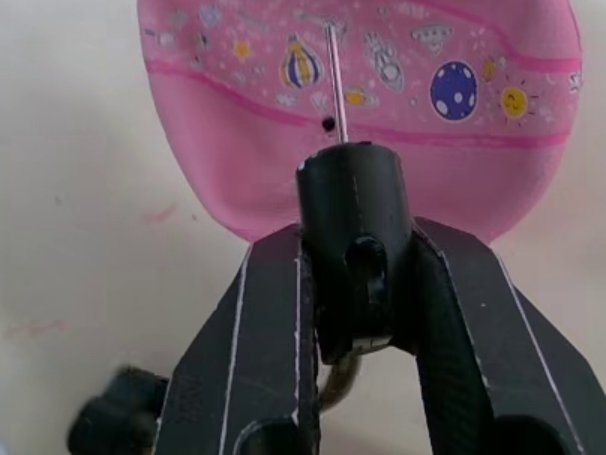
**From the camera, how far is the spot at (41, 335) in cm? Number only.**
32.3

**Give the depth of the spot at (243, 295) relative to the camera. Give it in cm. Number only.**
7.6

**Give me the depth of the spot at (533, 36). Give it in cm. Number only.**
19.8

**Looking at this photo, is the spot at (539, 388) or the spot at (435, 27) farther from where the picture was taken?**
spot at (435, 27)

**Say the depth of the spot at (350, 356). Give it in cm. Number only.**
8.8

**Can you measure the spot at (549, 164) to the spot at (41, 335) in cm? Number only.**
27.1

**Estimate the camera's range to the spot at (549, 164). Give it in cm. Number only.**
20.8

